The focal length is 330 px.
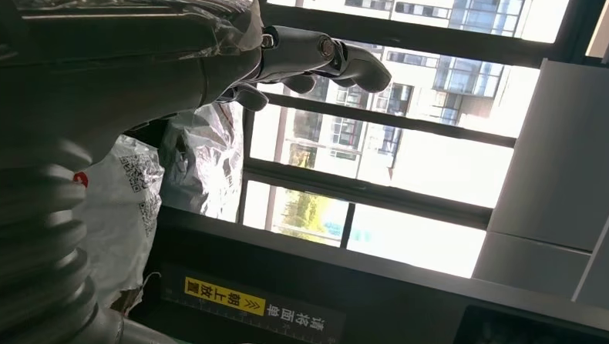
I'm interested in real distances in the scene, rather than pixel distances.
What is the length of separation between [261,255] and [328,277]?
2.55 inches

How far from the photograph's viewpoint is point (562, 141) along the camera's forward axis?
1.788 m

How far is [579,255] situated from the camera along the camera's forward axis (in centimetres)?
189.2

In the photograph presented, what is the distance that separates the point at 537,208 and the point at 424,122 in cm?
80.6

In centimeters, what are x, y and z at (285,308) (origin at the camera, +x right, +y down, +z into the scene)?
(-1.8, 13.2, 32.1)

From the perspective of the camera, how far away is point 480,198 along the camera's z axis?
2.118 meters

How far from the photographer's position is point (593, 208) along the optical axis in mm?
1817

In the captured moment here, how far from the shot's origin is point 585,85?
67.22 inches

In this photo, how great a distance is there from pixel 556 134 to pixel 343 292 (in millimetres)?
2024

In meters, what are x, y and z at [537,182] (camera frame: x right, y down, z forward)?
(1.323, 0.061, 1.867)

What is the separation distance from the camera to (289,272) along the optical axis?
31.0 cm

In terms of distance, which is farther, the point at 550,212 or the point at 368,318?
the point at 550,212

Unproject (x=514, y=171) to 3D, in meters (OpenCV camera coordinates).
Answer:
(1.204, -0.004, 1.887)

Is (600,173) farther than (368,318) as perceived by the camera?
Yes

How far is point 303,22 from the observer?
83.44 inches

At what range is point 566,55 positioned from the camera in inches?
69.94

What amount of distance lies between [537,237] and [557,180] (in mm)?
354

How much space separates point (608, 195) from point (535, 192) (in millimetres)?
344

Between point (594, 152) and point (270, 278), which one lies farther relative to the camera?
point (594, 152)

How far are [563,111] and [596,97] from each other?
0.158 meters

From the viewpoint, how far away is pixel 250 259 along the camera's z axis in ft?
1.038
